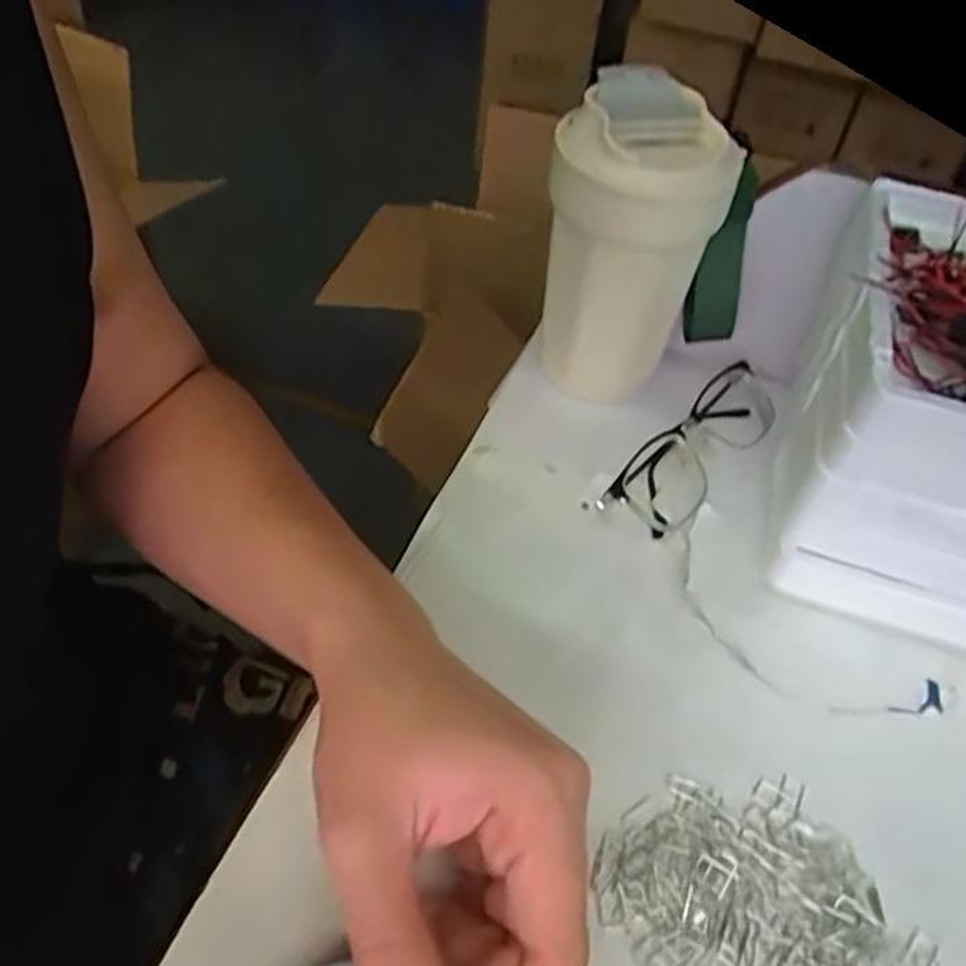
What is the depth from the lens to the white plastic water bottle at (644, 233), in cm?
43.0
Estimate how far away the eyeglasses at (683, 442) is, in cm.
43.4
